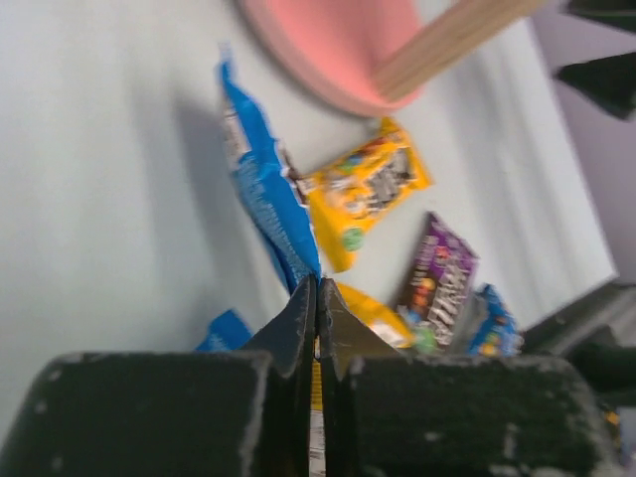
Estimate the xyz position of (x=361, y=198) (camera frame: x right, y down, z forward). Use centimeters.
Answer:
(2.5, -2.7, 24.2)

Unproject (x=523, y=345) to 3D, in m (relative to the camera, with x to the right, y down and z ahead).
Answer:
(0.196, 0.101, 0.374)

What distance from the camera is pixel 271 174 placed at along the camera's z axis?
6.08 inches

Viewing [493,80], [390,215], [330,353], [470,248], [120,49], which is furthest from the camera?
[493,80]

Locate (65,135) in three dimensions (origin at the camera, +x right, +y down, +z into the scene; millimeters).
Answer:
(-113, -47, 170)

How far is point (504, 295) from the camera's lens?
372 mm

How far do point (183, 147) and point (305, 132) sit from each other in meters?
0.088

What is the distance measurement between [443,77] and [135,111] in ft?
1.078

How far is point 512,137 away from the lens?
18.99 inches

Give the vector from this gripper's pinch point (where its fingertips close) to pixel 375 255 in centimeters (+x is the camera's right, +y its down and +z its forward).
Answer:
(4.0, -0.8, 12.4)

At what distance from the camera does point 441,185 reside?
352mm

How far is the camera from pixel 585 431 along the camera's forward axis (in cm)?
3.1

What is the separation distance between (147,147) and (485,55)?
46.9cm

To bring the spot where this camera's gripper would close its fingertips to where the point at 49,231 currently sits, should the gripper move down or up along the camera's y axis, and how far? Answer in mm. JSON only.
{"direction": "up", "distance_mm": 22}

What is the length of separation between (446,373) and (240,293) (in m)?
0.178

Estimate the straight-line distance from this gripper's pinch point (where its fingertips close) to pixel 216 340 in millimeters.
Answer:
58

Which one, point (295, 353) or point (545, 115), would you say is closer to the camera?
point (295, 353)

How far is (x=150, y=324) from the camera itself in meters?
0.172

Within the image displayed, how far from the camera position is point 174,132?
20.3 centimetres

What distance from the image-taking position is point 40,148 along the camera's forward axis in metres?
0.163

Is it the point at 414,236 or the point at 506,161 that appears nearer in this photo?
the point at 414,236

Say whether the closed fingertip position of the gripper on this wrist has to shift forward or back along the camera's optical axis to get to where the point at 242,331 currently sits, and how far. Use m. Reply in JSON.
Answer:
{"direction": "forward", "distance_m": 0.029}

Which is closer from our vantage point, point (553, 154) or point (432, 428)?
point (432, 428)

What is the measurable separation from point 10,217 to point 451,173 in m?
0.333

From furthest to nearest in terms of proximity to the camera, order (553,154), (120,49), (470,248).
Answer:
1. (553,154)
2. (470,248)
3. (120,49)

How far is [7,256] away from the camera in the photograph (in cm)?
14.7
